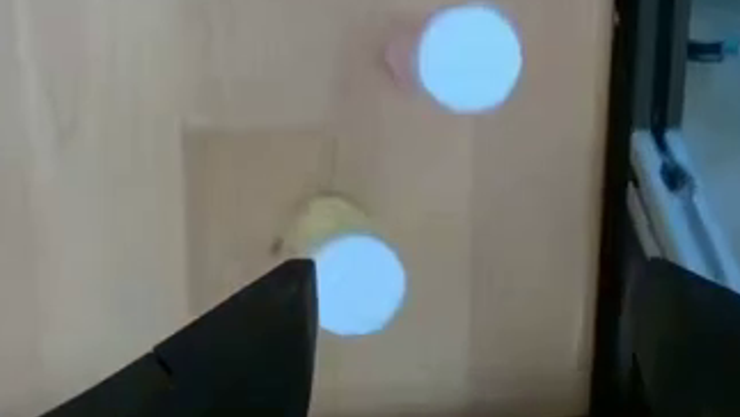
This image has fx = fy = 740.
**Question:** how far do the fingers have to go forward to get to the yellowish-bodied bottle at (347, 280)
In inches, please. No need to be exact. Just the number.
**Answer:** 3

**Question:** Left or right: which way must the jaws travel to line up with the yellowish-bodied bottle at (347, 280)?
**Answer:** left

